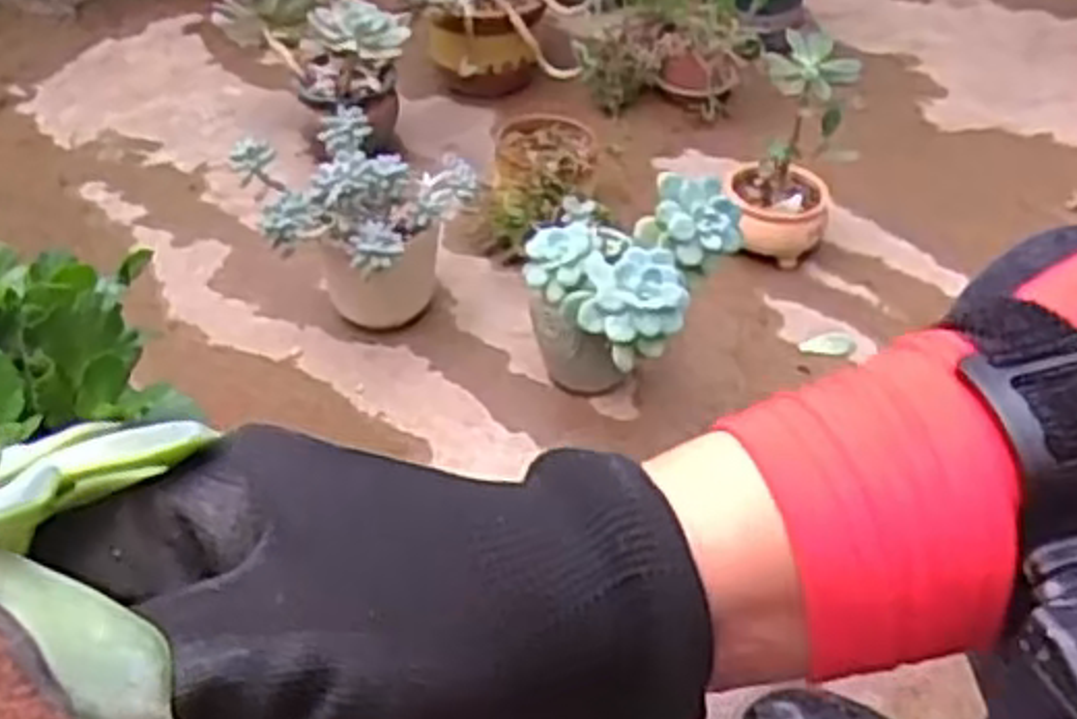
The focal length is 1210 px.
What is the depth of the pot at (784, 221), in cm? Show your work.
Edge pixels: (790, 165), (790, 269)
Physical size ~ 9.9 cm
Size in pixels = 269 - 165 = 104 px
Depth = focal length * physical size / size in pixels = 1210 * 9.9 / 104 = 115.2 cm
